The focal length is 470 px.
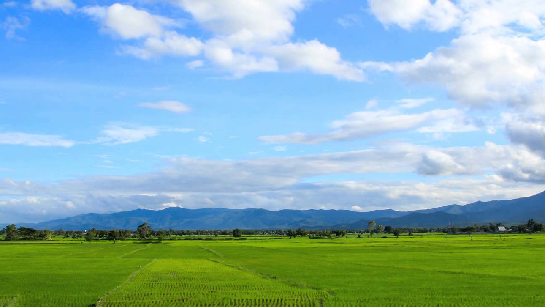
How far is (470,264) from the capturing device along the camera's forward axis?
37.1 meters

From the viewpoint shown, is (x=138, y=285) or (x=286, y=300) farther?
(x=138, y=285)

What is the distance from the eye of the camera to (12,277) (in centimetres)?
3157

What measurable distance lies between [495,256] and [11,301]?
4123 cm

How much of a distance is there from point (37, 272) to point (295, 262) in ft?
67.3

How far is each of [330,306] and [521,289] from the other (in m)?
10.3

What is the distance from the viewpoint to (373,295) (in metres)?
21.6

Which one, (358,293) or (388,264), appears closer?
(358,293)

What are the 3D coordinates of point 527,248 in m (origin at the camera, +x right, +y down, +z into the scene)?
(32.60, 12.14, 59.84)

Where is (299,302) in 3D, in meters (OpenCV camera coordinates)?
(1.20, 6.39, 20.42)

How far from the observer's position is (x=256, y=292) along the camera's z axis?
23.2m

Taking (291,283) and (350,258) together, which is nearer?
(291,283)

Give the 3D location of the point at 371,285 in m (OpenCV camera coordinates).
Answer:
(5.28, 7.03, 25.20)

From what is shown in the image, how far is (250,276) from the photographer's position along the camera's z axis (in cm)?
3075

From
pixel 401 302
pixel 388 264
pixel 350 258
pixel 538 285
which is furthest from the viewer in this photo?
pixel 350 258

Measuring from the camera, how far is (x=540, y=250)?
5329 cm

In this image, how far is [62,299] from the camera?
22105 millimetres

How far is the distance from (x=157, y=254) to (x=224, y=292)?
37353mm

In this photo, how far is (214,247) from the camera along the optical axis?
7791cm

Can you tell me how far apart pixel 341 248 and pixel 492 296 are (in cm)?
4823

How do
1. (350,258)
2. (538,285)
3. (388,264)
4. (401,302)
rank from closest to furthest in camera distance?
(401,302), (538,285), (388,264), (350,258)

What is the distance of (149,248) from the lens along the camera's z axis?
75195 millimetres

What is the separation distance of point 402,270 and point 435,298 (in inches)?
511
